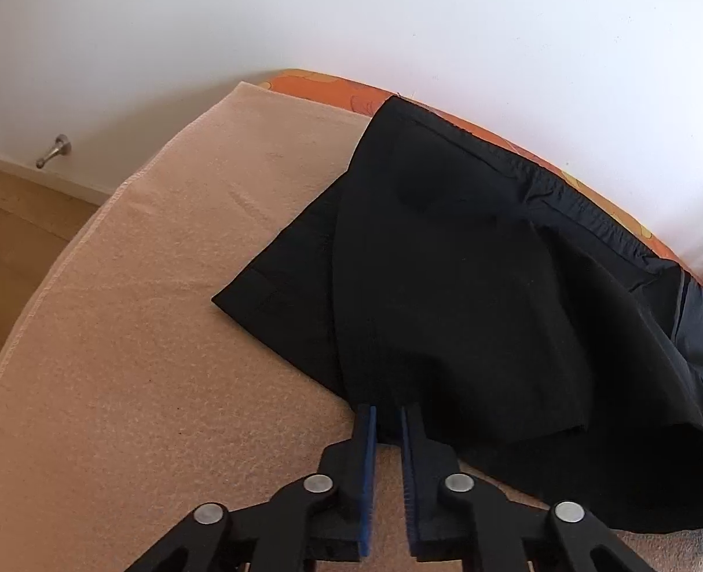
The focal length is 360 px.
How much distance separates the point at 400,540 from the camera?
0.105 meters

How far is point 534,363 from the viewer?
15.1cm

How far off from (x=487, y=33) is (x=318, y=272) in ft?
0.990

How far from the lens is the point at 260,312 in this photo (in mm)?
151

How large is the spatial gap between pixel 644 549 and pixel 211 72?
0.609 metres

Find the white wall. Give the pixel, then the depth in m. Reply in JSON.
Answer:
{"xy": [452, 25], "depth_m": 0.276}

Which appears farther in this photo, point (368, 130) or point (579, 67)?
point (579, 67)

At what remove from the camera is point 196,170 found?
20.4 cm

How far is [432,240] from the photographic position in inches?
7.48

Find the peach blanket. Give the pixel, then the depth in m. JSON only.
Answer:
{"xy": [135, 400], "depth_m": 0.117}

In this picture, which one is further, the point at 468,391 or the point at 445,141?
the point at 445,141

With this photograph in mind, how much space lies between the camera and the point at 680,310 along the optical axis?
0.205 metres

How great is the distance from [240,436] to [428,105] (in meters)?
0.369

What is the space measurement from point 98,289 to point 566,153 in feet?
1.441

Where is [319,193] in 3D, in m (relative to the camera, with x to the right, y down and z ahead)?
(-0.020, -0.055, 0.210)

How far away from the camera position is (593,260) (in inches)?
7.33

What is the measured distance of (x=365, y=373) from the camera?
140mm

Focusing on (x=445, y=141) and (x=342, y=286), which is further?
(x=445, y=141)

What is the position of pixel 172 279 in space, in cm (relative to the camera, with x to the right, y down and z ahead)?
(-8.4, -0.5, 15.4)
